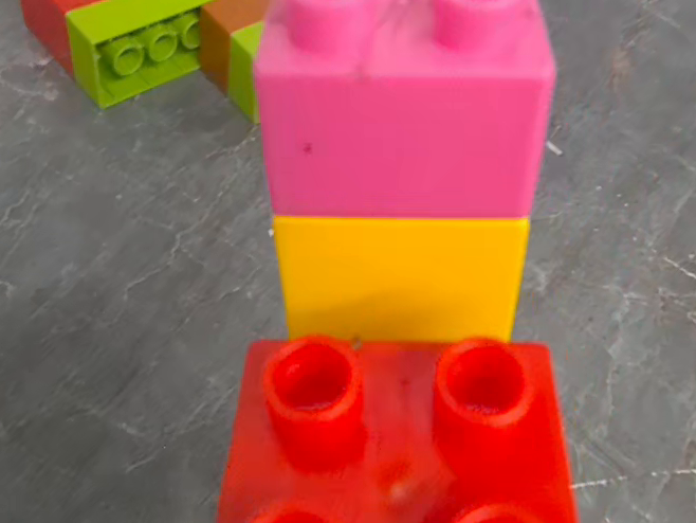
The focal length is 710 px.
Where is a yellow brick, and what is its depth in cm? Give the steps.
Pixel: (379, 278)
Opposite edges: (282, 277), (521, 281)
Apparent span = sqrt((521 - 282)**2 + (281 - 277)**2) = 239 px
Physical span ~ 2.9 cm
Depth = focal length * physical span / apparent span = 710 * 2.9 / 239 = 8.6 cm
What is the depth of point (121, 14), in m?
0.28
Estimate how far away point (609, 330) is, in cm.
28.4
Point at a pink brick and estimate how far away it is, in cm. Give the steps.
Pixel: (407, 75)
Opposite edges: (257, 61), (553, 61)
Apparent span = 553 - 257 = 296 px
Physical span ~ 3.0 cm
Depth = focal length * physical span / apparent span = 710 * 3.0 / 296 = 7.2 cm
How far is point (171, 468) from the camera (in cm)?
21.7
